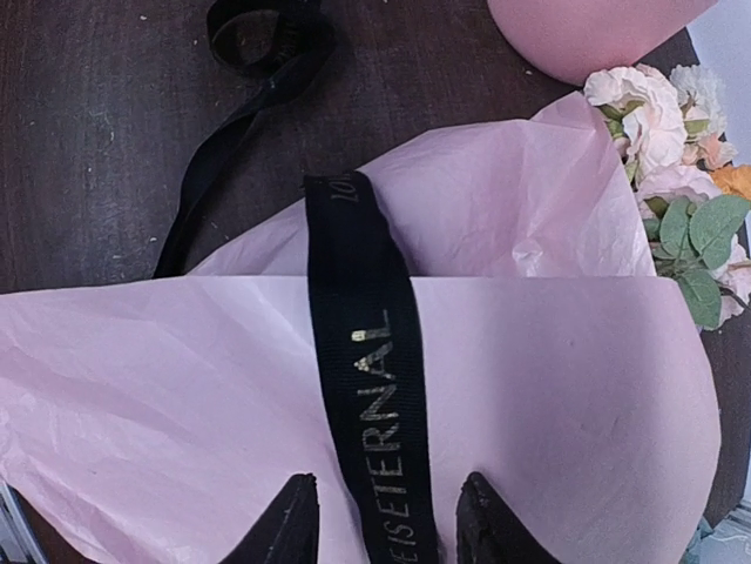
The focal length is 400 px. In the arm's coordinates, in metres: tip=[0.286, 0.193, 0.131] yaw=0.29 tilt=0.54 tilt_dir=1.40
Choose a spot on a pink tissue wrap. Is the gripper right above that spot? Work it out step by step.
Pink tissue wrap: pixel (162, 404)
Going straight down, the gripper lands at: (387, 492)
Error right in the image ≈ -0.067 m
Error up in the image ≈ 0.016 m
Image right, in the arm's axes = (cos(yaw), sin(yaw)) = (cos(0.29), sin(0.29)) = (0.958, 0.286)
Image up, in the arm's axes = (-sin(yaw), cos(yaw)) = (-0.286, 0.958)
Move = error right * image right + error up * image up = -0.067 * (0.958, 0.286) + 0.016 * (-0.286, 0.958) = (-0.069, -0.004) m
Target = tip + move = (0.286, 0.193) + (-0.069, -0.004) = (0.217, 0.189) m
Length of the move = sqrt((-0.069)^2 + (-0.004)^2) = 0.069 m
Lined up (within 0.02 m)? 0.069 >= 0.02, so no
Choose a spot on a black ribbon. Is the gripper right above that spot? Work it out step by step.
Black ribbon: pixel (364, 306)
Going straight down, the gripper lands at: (387, 492)
Error right in the image ≈ -0.004 m
Error up in the image ≈ 0.048 m
Image right, in the arm's axes = (cos(yaw), sin(yaw)) = (cos(0.29), sin(0.29)) = (0.958, 0.286)
Image up, in the arm's axes = (-sin(yaw), cos(yaw)) = (-0.286, 0.958)
Move = error right * image right + error up * image up = -0.004 * (0.958, 0.286) + 0.048 * (-0.286, 0.958) = (-0.018, 0.045) m
Target = tip + move = (0.286, 0.193) + (-0.018, 0.045) = (0.268, 0.238) m
Length of the move = sqrt((-0.018)^2 + 0.045^2) = 0.048 m
Lined up (within 0.02 m)? 0.048 >= 0.02, so no
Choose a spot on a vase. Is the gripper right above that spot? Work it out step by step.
Vase: pixel (569, 38)
Going straight down, the gripper lands at: (387, 492)
Error right in the image ≈ 0.138 m
Error up in the image ≈ 0.208 m
Image right, in the arm's axes = (cos(yaw), sin(yaw)) = (cos(0.29), sin(0.29)) = (0.958, 0.286)
Image up, in the arm's axes = (-sin(yaw), cos(yaw)) = (-0.286, 0.958)
Move = error right * image right + error up * image up = 0.138 * (0.958, 0.286) + 0.208 * (-0.286, 0.958) = (0.073, 0.239) m
Target = tip + move = (0.286, 0.193) + (0.073, 0.239) = (0.359, 0.432) m
Length of the move = sqrt(0.073^2 + 0.239^2) = 0.250 m
Lined up (within 0.02 m)? 0.250 >= 0.02, so no
